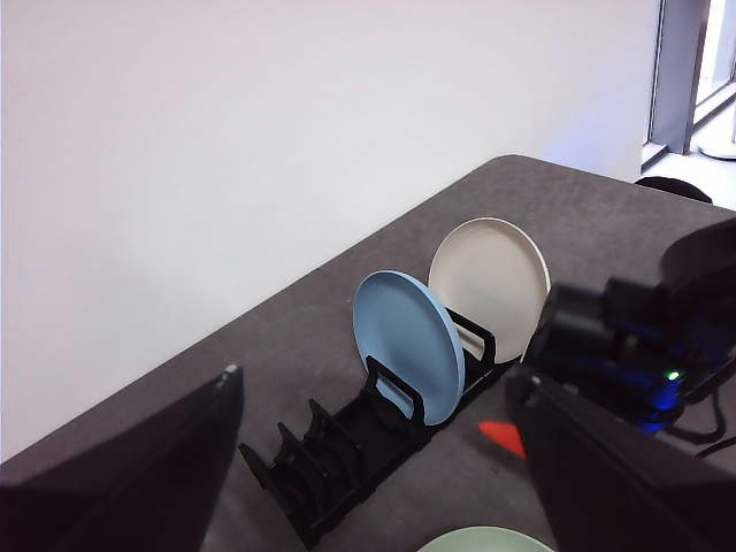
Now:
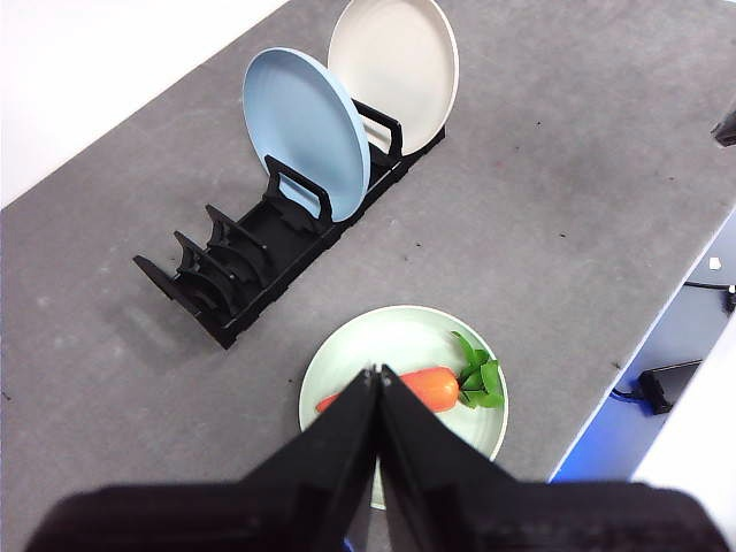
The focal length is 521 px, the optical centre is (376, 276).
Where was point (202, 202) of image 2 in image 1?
[305, 393]
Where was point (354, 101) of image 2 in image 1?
[451, 312]
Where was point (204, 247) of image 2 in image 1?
[300, 439]
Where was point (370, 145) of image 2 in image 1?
[465, 351]
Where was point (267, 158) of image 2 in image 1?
[368, 358]
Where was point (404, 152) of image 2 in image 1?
[496, 361]
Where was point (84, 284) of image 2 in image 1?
hidden
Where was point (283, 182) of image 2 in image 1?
[380, 380]
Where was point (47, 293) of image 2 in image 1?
hidden
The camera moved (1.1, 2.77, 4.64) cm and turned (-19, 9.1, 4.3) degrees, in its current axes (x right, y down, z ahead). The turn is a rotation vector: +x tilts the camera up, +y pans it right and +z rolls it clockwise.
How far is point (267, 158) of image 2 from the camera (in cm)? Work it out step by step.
In image 1: (368, 358)
Lens distortion: small
Without the rotation = (368, 358) rotated by (19, -9.1, -4.3) degrees = (283, 187)
Disparity in y = 187 − 158 = 29 px
Pixels from centre = 187 − 276 = -89 px
Depth = (focal length × move down − pixels from centre × move ahead) ÷ disparity = (521 × 2.77 − (-89) × 4.64) ÷ 29 = (1443.17 − (-412.96)) ÷ 29 = 1856.13 ÷ 29 = 64.0 cm
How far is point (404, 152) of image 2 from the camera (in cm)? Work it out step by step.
In image 1: (496, 361)
Lens distortion: small
Without the rotation = (496, 361) rotated by (19, -9.1, -4.3) degrees = (410, 180)
Disparity in y = 180 − 152 = 28 px
Pixels from centre = 180 − 276 = -96 px
Depth = (focal length × move down − pixels from centre × move ahead) ÷ disparity = (521 × 2.77 − (-96) × 4.64) ÷ 28 = (1443.17 − (-445.44)) ÷ 28 = 1888.61 ÷ 28 = 67.5 cm
